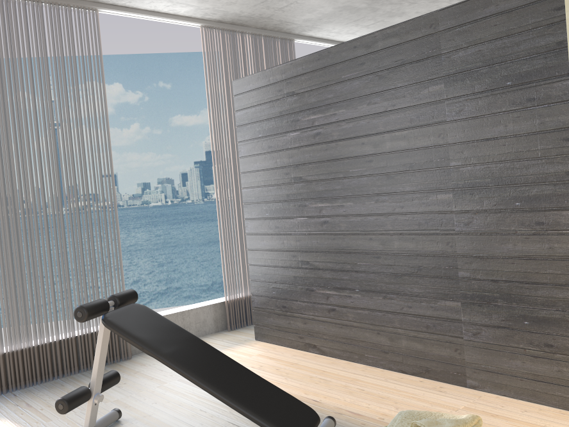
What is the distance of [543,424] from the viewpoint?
2675 mm

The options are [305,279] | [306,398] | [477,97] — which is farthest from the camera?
[305,279]

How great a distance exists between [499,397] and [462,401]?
20 cm

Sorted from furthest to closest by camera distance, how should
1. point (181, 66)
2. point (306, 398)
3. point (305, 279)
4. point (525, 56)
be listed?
point (181, 66), point (305, 279), point (306, 398), point (525, 56)

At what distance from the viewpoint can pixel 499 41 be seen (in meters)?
2.89

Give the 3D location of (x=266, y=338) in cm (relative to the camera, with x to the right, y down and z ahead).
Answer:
(-14, 101, 461)

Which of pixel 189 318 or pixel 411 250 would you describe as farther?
pixel 189 318

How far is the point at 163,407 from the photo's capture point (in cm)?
338

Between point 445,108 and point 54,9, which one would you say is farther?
point 54,9

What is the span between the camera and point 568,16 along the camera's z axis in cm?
179

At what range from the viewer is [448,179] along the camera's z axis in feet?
10.5

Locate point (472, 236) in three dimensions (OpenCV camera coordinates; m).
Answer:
(1.04, 0.13, 3.11)

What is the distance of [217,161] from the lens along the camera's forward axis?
16.7 ft

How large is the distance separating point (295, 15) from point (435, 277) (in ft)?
9.40

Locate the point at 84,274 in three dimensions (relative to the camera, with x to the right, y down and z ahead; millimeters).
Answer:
(-1496, 454, 4311)

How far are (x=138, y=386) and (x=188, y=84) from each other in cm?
3105

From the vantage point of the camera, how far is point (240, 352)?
14.5ft

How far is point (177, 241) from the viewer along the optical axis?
3335 cm

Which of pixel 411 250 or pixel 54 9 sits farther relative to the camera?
pixel 54 9

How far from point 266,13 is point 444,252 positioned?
2.80 meters

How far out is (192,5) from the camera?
4.60 meters

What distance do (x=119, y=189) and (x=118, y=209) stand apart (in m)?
1.13

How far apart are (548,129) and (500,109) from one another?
28 centimetres
